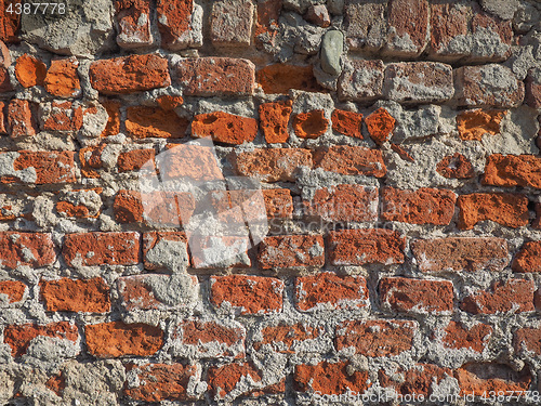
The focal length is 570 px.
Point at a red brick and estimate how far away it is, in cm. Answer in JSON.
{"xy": [461, 254], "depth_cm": 152.6}
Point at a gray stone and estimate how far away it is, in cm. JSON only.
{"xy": [332, 52], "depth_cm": 148.8}
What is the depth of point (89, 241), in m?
1.47
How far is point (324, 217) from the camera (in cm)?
150.2
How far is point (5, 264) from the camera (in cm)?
146.5
